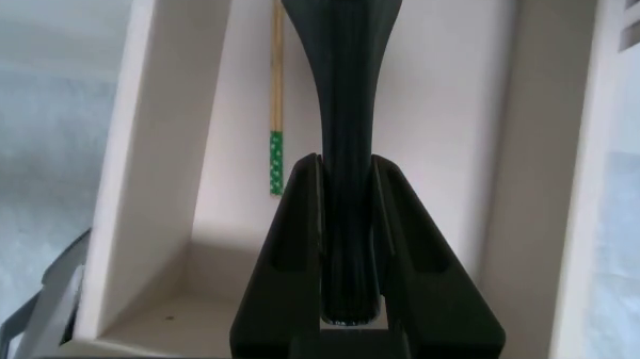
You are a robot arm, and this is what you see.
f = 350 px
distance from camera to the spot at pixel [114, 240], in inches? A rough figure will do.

11 inches

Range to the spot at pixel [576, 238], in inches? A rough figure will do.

10 inches

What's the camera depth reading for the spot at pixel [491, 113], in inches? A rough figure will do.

15 inches

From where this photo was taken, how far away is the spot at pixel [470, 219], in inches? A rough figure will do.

15 inches

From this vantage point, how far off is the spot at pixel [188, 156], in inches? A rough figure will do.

14 inches

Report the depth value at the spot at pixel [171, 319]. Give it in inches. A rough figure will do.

13 inches

